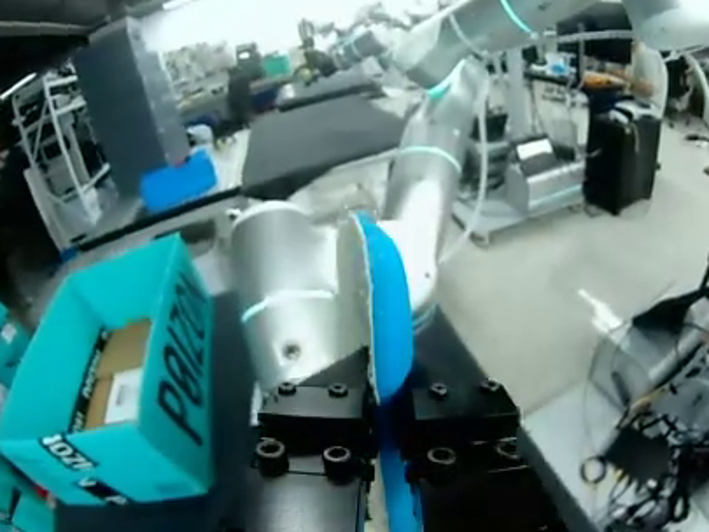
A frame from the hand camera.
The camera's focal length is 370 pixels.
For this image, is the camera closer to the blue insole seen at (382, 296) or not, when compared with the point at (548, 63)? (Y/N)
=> Y.
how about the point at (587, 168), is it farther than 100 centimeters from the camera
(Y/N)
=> Y.
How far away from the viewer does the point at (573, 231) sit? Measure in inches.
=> 69.2 inches.
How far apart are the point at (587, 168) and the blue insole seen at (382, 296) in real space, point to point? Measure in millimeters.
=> 2284 millimeters.
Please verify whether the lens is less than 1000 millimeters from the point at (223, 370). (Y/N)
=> Y.
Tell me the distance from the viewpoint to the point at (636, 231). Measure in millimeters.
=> 1621 millimeters.
